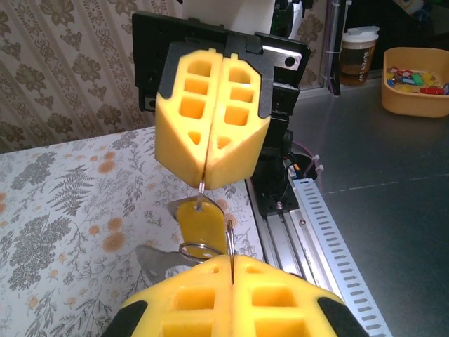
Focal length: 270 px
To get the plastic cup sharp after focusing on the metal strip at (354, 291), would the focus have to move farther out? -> Yes
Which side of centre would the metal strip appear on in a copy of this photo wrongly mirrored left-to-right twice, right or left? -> Right
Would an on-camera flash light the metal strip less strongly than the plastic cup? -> No
